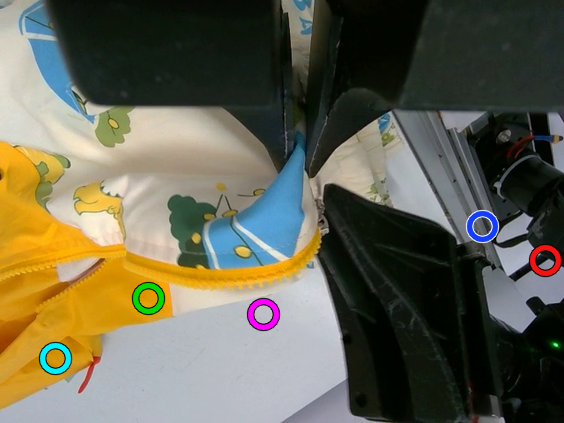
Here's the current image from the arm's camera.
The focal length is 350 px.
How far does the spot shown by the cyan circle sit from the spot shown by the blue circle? 23.4 inches.
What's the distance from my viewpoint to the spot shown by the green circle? 13.1 inches.
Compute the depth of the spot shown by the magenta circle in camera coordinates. 19.2 inches.
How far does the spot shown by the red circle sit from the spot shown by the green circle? 28.1 inches.
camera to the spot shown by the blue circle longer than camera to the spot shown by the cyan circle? Yes.
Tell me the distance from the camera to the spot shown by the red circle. 25.8 inches.
